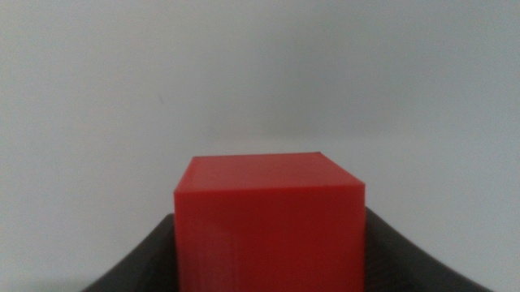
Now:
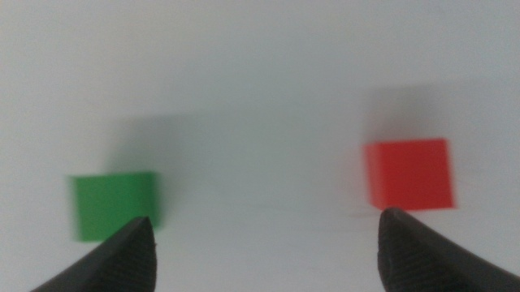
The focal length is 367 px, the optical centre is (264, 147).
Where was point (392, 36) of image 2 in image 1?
[461, 192]
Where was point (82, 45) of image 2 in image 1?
out of view
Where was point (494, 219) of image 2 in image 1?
out of view
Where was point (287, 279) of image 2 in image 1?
out of view
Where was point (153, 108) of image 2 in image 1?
[65, 268]
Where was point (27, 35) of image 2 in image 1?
out of view
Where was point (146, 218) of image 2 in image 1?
on the gripper
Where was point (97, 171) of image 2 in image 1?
out of view
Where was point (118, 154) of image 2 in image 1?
out of view
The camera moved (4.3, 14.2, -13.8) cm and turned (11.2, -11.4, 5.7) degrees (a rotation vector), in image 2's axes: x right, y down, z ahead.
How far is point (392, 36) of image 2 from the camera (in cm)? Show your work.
Same point in image 1: (461, 192)
Lens distortion: small
Corrected for the turn = (461, 192) rotated by (-11.2, 11.4, -5.7) degrees = (588, 252)
Shift in y = 252 - 36 = 216 px
Pixels from centre = 252 - 147 = 105 px
Depth = (focal length × move down - pixels from centre × move ahead) / shift = (367 × 14.2 - 105 × (-13.8)) / 216 = (5211.4 - (-1449)) / 216 = 6660.4 / 216 = 30.8 cm
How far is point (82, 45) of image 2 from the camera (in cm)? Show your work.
Same point in image 1: out of view, so can't triangulate
Depth by eye ≈ 33.3 cm
